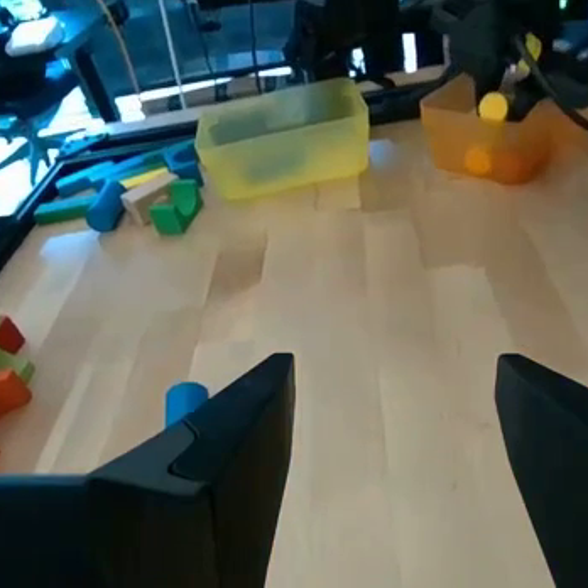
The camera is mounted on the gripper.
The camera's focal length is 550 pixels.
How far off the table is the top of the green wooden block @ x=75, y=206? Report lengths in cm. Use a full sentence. The top of the green wooden block @ x=75, y=206 is 1.7 cm above the table.
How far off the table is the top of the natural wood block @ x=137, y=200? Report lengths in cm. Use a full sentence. Measured up from the table, the highest point of the natural wood block @ x=137, y=200 is at 3.1 cm.
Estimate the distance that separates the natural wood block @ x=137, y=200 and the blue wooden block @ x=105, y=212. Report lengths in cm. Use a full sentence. The segment joining the natural wood block @ x=137, y=200 and the blue wooden block @ x=105, y=212 has a length of 4.2 cm.
